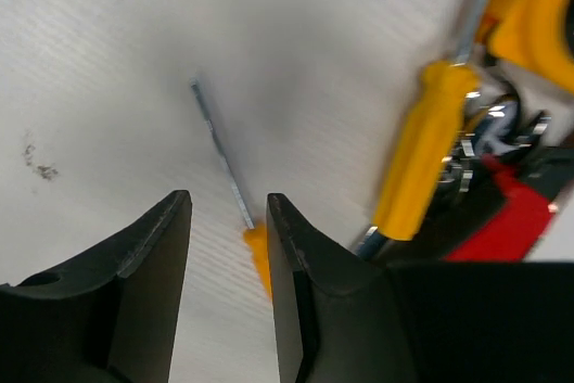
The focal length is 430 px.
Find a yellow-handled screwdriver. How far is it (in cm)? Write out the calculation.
Location: (434, 120)
Opposite edges: (430, 64), (478, 84)
Apparent size = √((478 − 430)² + (84 − 64)²) = 52 px
Real size ≈ 1.6 cm
Depth = focal length × real size ÷ apparent size = 430 × 1.6 ÷ 52 = 13.2 cm
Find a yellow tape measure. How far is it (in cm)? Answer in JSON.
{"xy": [537, 26], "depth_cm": 12.1}
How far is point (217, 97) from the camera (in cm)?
15.2
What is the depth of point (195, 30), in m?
0.14
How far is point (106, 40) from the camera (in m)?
0.14
